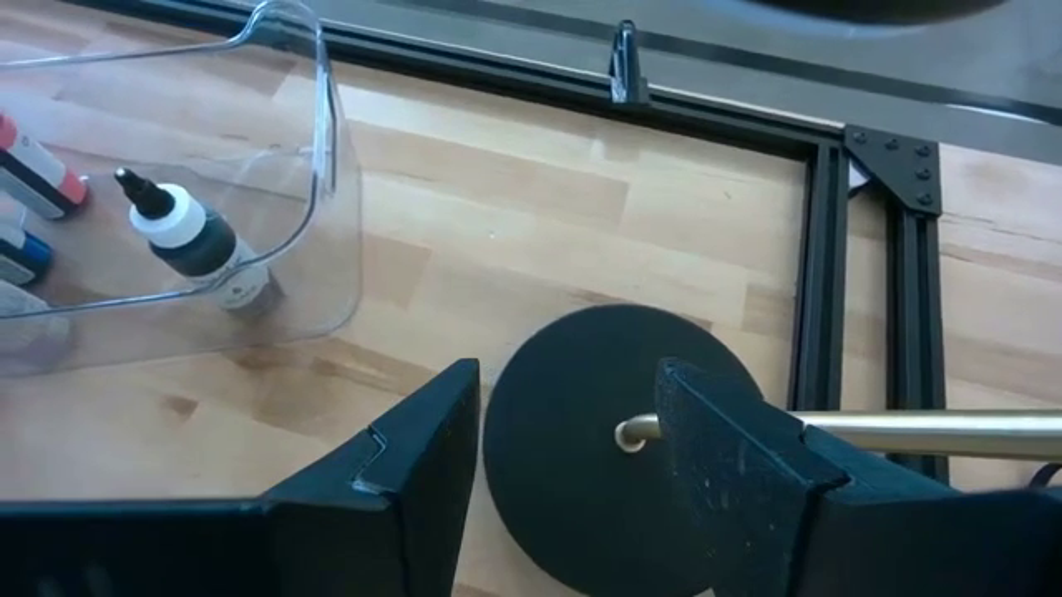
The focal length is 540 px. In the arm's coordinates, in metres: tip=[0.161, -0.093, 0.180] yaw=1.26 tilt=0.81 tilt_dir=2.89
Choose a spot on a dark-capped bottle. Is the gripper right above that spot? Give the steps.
Dark-capped bottle: pixel (188, 232)
Spot straight below the gripper: (571, 488)
Offset right in the image ≈ -0.180 m
Offset up in the image ≈ 0.107 m
Image right, in the arm's axes = (cos(yaw), sin(yaw)) = (cos(1.26), sin(1.26)) = (0.306, 0.952)
Image up, in the arm's axes = (-sin(yaw), cos(yaw)) = (-0.952, 0.306)
Move = offset right * image right + offset up * image up = -0.180 * (0.306, 0.952) + 0.107 * (-0.952, 0.306) = (-0.157, -0.139) m
Goal = tip + move = (0.161, -0.093) + (-0.157, -0.139) = (0.004, -0.232) m
Length of the move = sqrt((-0.157)^2 + (-0.139)^2) = 0.210 m
Lined up (within 0.02 m)? 0.210 >= 0.02, so no
